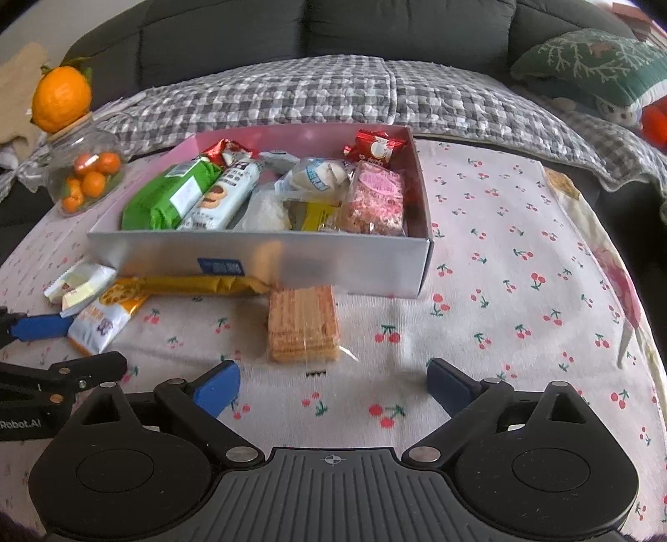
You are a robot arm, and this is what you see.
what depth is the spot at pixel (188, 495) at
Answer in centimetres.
The camera is 4.2 cm from the spot at pixel (188, 495).
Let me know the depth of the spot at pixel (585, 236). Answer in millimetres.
It's roughly 233 mm from the lens.
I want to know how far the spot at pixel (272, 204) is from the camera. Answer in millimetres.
It's roughly 219 mm from the lens.
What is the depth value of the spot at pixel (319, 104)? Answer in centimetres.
Estimated at 34.2 cm.
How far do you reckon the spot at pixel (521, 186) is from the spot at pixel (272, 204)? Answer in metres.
About 0.264 m apart.
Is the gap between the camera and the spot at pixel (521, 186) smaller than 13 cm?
No.
